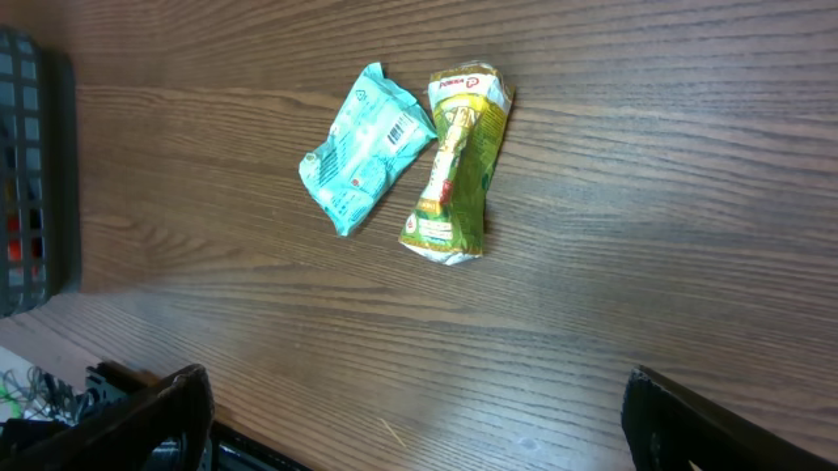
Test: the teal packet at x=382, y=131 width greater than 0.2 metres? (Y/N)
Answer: N.
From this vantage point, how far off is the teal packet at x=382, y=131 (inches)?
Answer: Maybe 13.3 inches.
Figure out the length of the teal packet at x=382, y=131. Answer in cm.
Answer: Roughly 11.4 centimetres.
